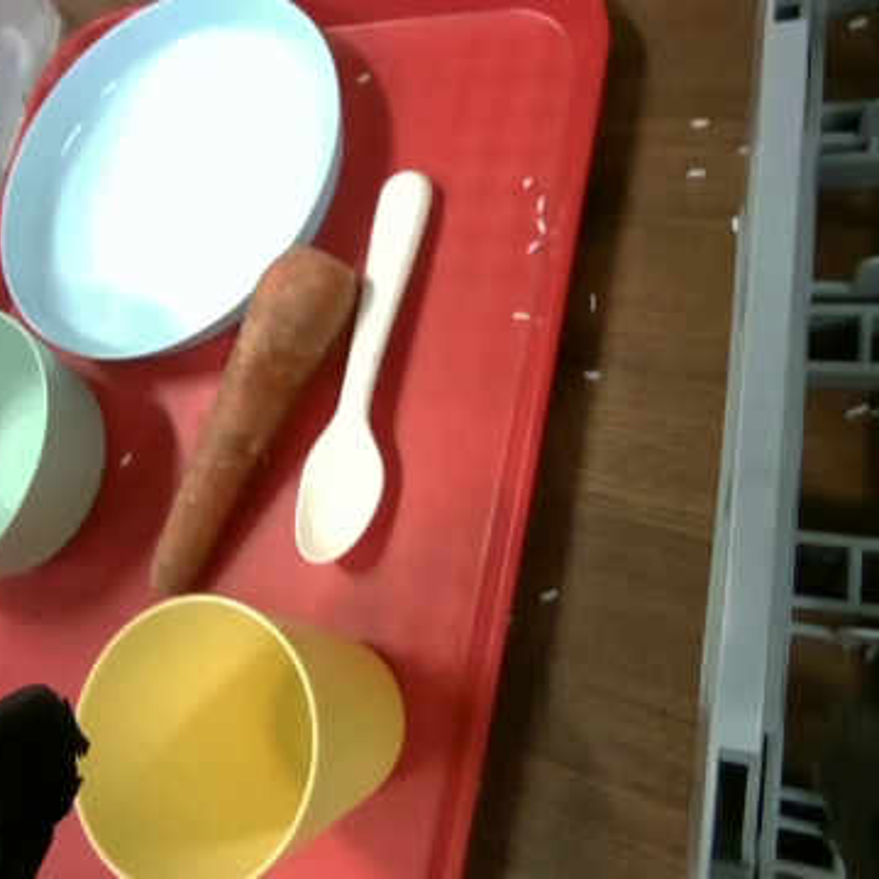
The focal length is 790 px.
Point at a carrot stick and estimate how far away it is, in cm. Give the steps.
Pixel: (301, 301)
Edge pixels: (158, 590), (325, 256)
Apparent span = √((325 - 158)² + (590 - 256)²) = 373 px
Physical span ≈ 14.3 cm
Depth = focal length · physical span / apparent span = 790 · 14.3 / 373 = 30.3 cm
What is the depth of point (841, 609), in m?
0.22
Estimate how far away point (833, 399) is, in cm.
24.9
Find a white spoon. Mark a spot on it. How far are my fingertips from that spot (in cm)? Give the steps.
Where the fingertips would meet: pixel (442, 727), depth ≈ 9.5 cm
White spoon: pixel (345, 472), depth ≈ 29.2 cm
Forward = object depth - fingertip depth = 29.2 - 9.5 = 19.7 cm
Right of the fingertips ≈ -3.6 cm
Down from the fingertips ≈ -2.2 cm
Total distance = √(forward² + right² + down²) = √(19.7² + (-3.6)² + (-2.2)²) = 20.1 cm
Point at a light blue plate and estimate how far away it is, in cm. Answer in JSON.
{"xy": [177, 162], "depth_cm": 37.3}
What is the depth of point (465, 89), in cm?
32.7
